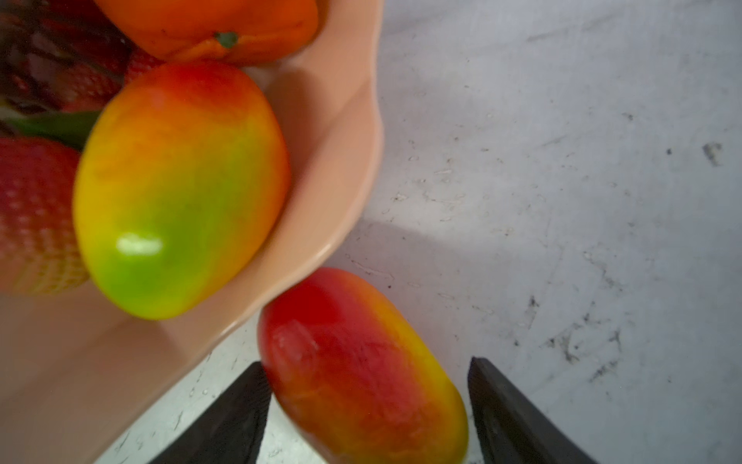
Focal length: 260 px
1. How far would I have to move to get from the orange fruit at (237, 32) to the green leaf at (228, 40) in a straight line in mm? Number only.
3
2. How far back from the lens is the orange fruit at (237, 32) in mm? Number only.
76
